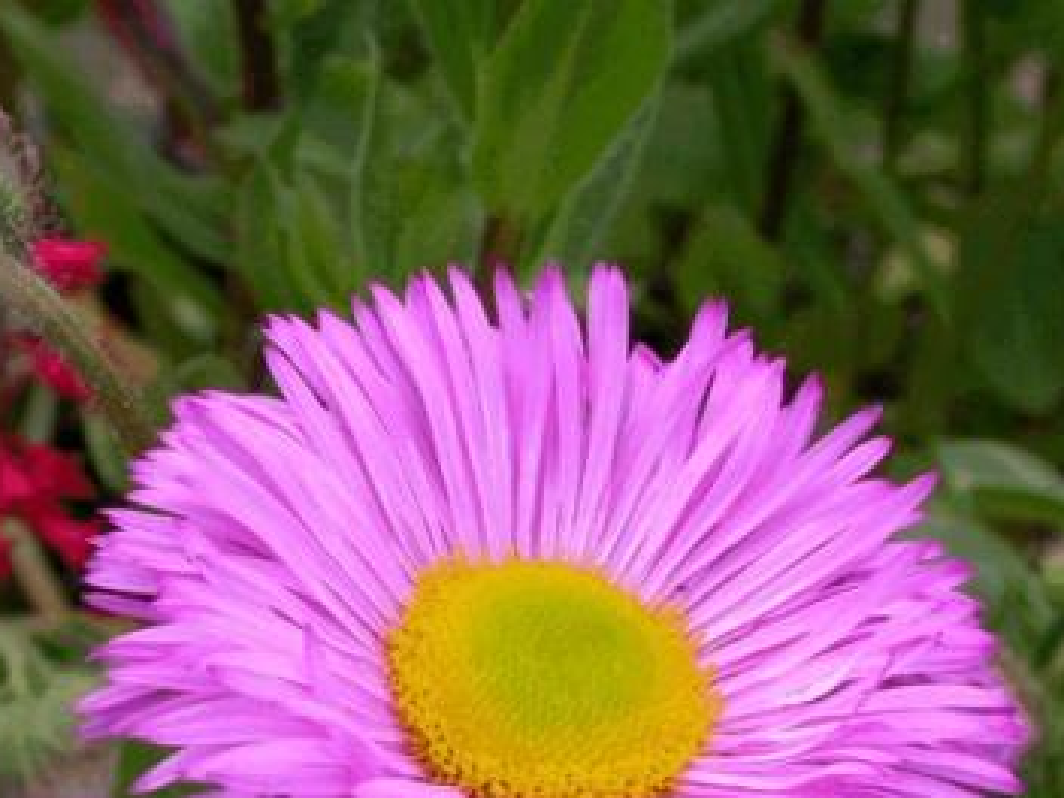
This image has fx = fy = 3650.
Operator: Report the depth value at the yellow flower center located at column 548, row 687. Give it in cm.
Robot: Along the camera's viewing axis, the yellow flower center located at column 548, row 687 is 18.6 cm out.
